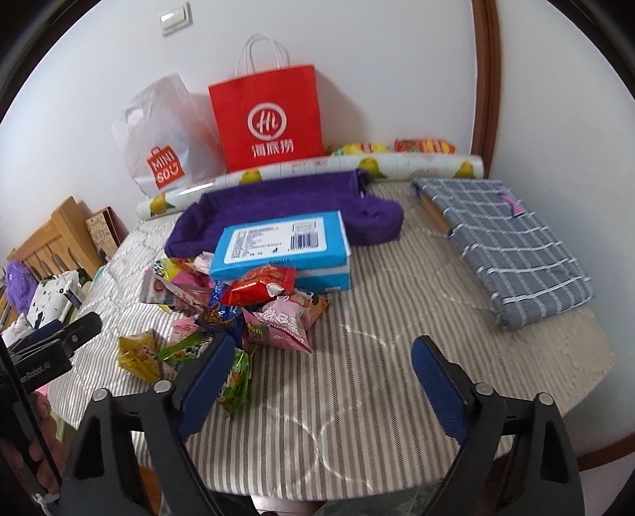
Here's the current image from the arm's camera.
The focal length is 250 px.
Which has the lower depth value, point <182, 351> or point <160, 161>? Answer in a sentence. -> Point <182, 351> is the nearer one.
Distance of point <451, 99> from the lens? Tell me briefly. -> Around 0.504m.
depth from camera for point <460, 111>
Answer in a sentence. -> I'd estimate 0.523m.
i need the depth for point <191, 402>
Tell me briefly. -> Estimated at 0.063m.
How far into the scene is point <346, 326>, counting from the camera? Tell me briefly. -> 0.246m.
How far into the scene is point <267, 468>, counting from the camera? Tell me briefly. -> About 0.141m.
